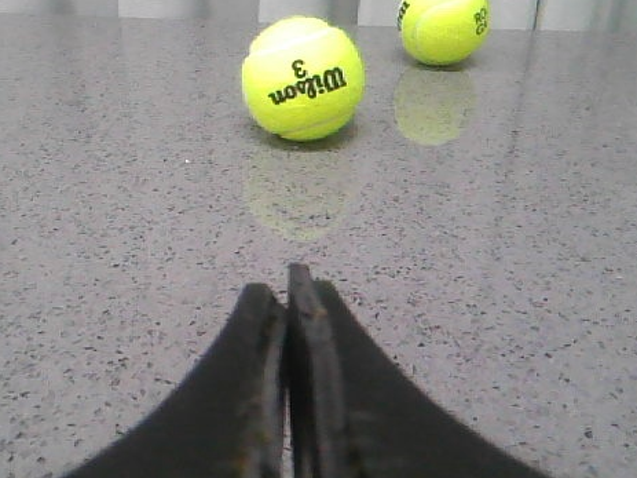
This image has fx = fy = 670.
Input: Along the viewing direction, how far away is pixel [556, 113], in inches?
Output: 17.2
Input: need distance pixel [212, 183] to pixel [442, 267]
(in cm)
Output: 12.8
